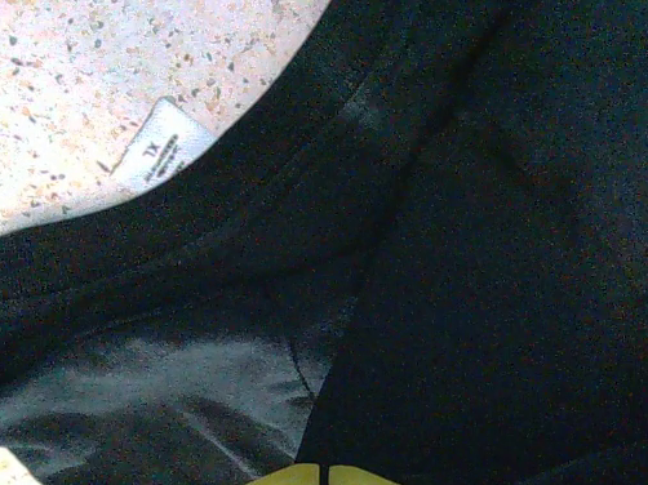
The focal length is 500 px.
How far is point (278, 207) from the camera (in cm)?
15.8
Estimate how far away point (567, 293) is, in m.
0.159
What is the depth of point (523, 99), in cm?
15.5
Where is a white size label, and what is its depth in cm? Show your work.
Pixel: (163, 142)
Edge pixels: (130, 192), (189, 117)
Apparent span = √((189 - 130)² + (192 - 117)²) = 95 px
Real span ≈ 3.0 cm
Depth = focal length × real span / apparent span = 500 × 3.0 / 95 = 15.8 cm
